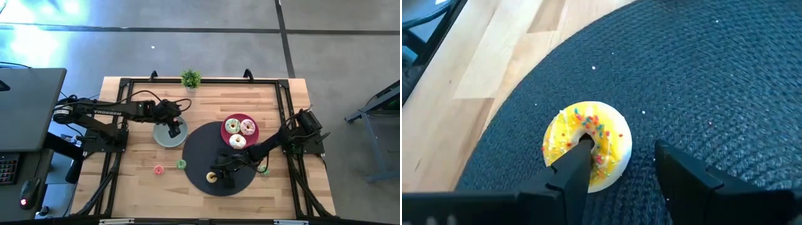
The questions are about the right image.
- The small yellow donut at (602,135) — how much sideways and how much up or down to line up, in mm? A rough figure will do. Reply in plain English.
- The offset is 12 millimetres to the left and 10 millimetres up.
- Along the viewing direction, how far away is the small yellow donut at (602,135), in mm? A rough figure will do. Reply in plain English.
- I'd say 101 millimetres.
